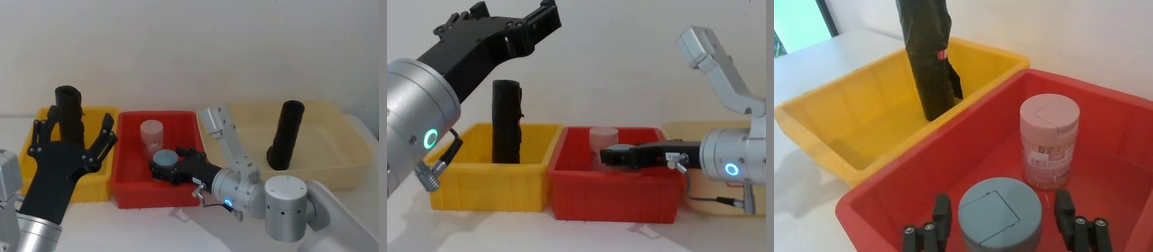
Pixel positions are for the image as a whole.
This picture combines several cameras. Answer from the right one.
greater camera distance (the blue-lidded jar located at (999, 217), the pink jar located at (1049, 140)): The pink jar
the pink jar located at (1049, 140) real width: 1.8 inches
longest extent of the pink jar located at (1049, 140): 3.5 inches
